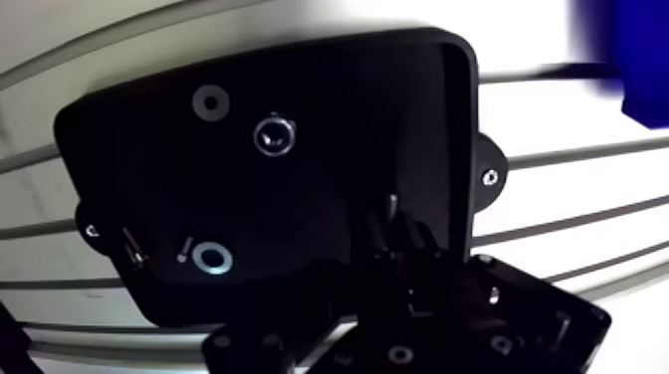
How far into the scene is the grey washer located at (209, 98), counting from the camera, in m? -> 0.163 meters.
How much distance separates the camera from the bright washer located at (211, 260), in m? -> 0.207 meters.
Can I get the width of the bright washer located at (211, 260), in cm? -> 2.4 centimeters.
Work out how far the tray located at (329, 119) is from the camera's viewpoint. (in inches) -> 6.6 inches.
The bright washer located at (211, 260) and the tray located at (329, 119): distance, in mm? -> 104 millimeters.
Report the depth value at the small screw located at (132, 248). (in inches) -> 7.8 inches.
